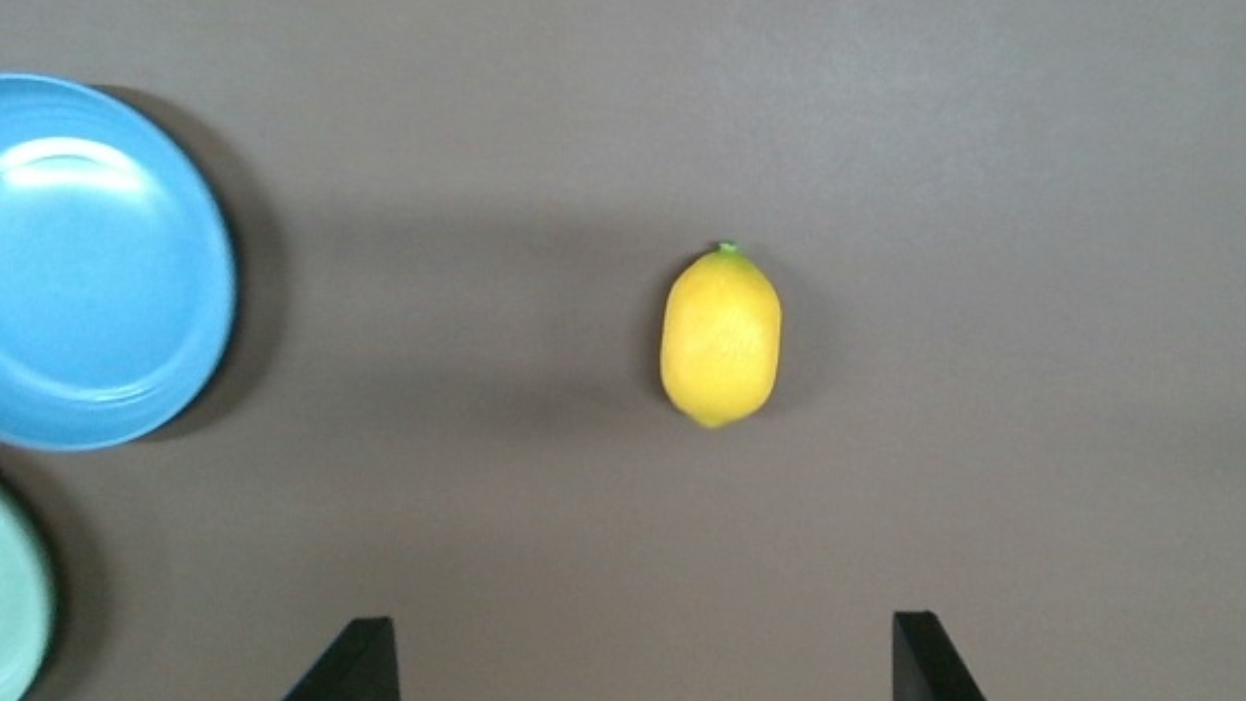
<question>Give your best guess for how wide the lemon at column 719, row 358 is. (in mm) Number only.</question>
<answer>58</answer>
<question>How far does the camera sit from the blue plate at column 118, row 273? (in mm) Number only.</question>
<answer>455</answer>
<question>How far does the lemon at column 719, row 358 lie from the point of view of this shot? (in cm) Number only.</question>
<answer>41.3</answer>
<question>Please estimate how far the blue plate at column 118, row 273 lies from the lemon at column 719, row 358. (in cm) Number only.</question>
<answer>33.2</answer>
